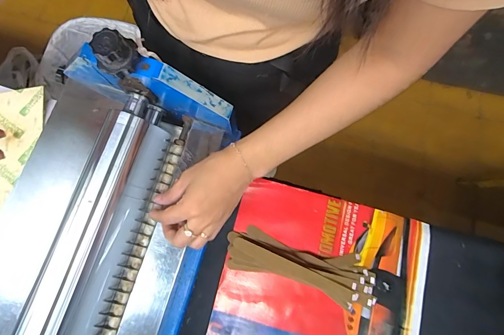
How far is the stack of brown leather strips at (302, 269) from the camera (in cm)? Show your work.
Endpoints: (228, 238), (373, 290)
Physical span ≈ 22.4 cm
Span in pixels = √((373 - 228)² + (290 - 238)²) = 154 px
Focal length ≈ 330 px
Distance from the camera = focal length · physical span / span in pixels = 330 · 22.4 / 154 = 48.0 cm
